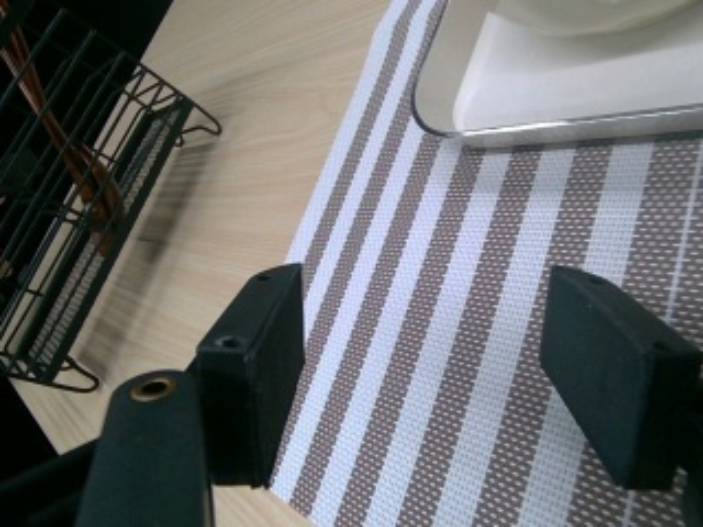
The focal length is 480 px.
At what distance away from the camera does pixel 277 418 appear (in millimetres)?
83

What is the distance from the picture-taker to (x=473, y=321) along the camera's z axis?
0.488ft

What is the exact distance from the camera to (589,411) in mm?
80

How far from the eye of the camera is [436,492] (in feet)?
0.442

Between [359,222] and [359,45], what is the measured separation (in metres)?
0.123

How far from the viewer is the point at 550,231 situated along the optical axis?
14.2 cm

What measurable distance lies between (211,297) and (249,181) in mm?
75

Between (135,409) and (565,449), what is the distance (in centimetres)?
10.1

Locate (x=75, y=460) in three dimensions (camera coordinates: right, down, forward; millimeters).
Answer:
(-37, 26, 66)

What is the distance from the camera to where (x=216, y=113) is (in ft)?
1.236

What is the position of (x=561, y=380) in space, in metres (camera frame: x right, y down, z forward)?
(0.041, 0.023, 0.090)

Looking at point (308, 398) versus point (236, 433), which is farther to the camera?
point (308, 398)

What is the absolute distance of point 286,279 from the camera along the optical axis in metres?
0.095

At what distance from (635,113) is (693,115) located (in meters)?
0.014

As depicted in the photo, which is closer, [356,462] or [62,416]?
[356,462]

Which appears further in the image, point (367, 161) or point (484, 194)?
point (367, 161)

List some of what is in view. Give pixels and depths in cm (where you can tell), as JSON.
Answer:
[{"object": "plate", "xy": [638, 75], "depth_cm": 14.0}, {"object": "basket", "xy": [34, 220]}, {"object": "placemat", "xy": [484, 253], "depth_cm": 15.6}]

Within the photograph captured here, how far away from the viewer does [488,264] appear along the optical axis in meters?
0.153
